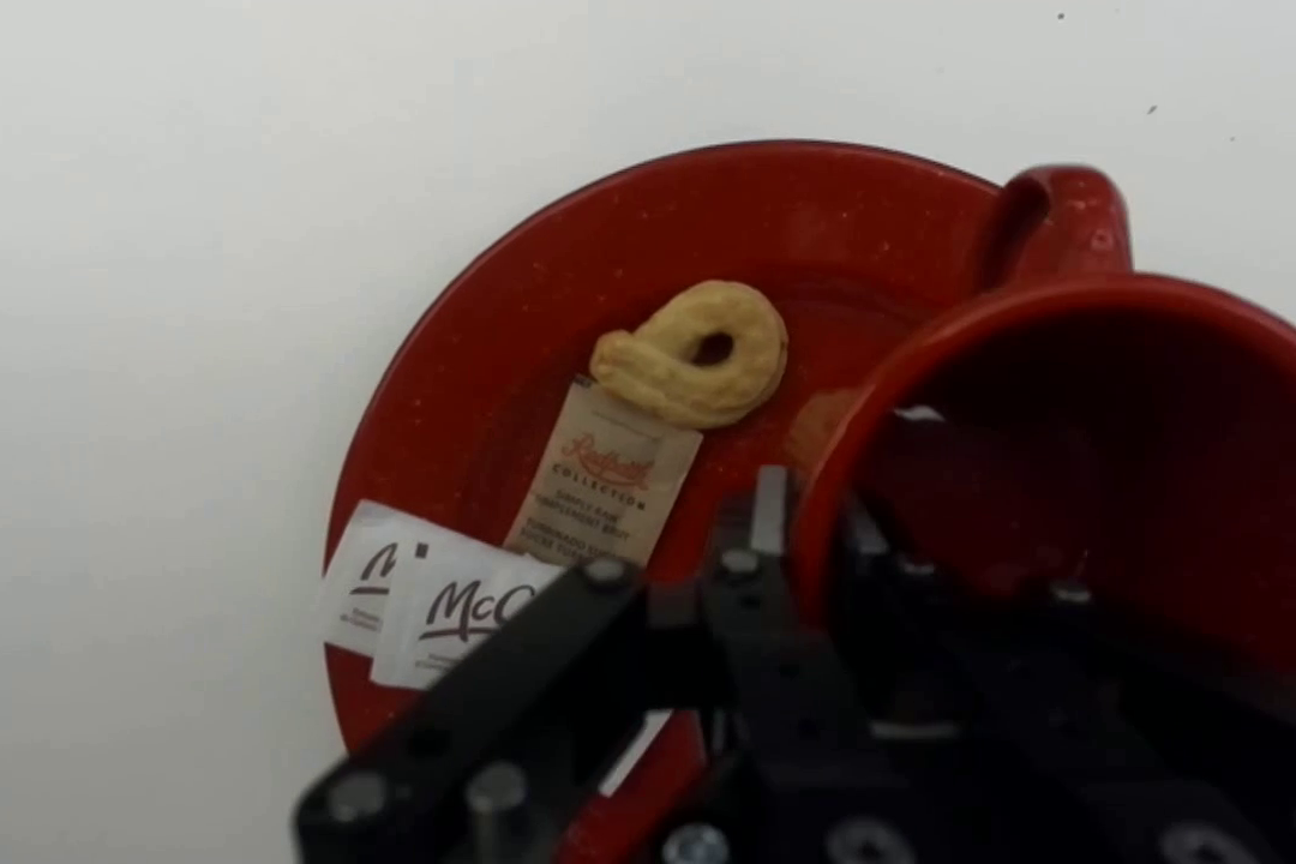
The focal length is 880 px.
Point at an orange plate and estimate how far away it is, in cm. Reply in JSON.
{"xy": [532, 287], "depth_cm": 25.5}
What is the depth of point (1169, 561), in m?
0.180
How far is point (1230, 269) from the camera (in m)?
0.252
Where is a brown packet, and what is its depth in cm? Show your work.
Position in the image: (601, 480)
Edges: (541, 459), (669, 515)
Span in pixels = √((669 − 541)² + (515 − 459)²) = 140 px
Real span ≈ 4.2 cm
Distance from the camera = focal length × real span ÷ span in pixels = 880 × 4.2 ÷ 140 = 26.4 cm
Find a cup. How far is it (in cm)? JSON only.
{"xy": [1132, 455], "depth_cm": 18.8}
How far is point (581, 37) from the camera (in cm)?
26.9
